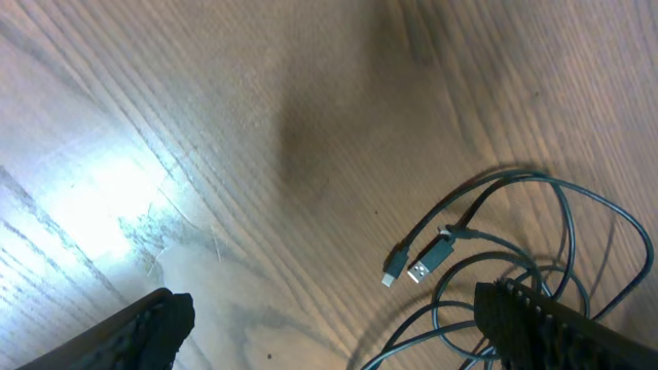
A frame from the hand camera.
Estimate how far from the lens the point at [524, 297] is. 7.7 centimetres.
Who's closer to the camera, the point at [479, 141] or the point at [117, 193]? The point at [117, 193].
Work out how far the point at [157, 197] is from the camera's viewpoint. 21.3 centimetres.
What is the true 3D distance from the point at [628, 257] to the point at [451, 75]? 27.2 centimetres.
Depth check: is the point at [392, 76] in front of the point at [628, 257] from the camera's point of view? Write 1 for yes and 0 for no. 1
